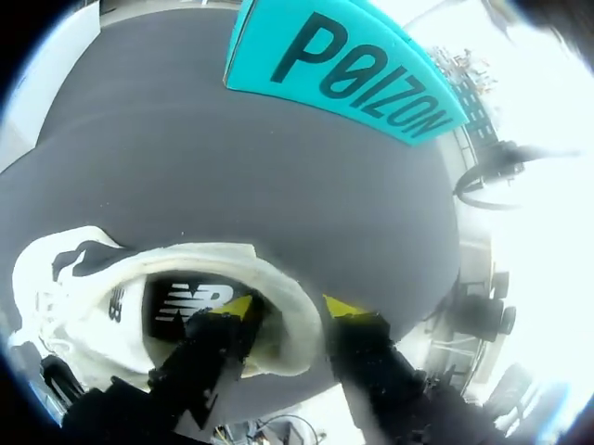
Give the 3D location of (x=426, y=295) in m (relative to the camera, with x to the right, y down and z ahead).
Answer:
(0.284, 0.150, 0.319)

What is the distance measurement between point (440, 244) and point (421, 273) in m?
0.13

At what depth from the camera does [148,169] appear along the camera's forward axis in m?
0.14

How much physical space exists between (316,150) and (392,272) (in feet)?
0.69

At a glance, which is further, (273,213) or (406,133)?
(406,133)

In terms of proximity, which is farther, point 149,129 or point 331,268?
point 331,268

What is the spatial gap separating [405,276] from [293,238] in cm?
22.1

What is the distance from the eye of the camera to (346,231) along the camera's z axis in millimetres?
234

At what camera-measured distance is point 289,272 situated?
195 mm

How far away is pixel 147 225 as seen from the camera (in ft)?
0.46

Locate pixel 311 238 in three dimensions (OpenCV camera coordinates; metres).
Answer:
(0.022, 0.016, 0.211)

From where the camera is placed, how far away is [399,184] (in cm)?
30.6

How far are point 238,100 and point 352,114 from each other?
6.64 inches

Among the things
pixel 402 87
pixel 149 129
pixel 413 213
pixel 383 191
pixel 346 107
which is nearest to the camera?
pixel 149 129

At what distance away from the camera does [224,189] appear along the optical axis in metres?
0.18

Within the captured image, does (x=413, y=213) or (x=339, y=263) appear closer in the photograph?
(x=339, y=263)

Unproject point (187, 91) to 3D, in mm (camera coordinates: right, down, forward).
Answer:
(-120, -153, 165)

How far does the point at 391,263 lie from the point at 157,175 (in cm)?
32.1

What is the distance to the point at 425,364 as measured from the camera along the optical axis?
1637mm

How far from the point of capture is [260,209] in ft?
0.62

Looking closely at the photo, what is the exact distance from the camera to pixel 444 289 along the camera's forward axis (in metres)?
0.37

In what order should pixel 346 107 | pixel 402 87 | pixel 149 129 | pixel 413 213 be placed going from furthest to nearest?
pixel 413 213
pixel 346 107
pixel 402 87
pixel 149 129

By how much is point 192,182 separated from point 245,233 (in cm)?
7.0
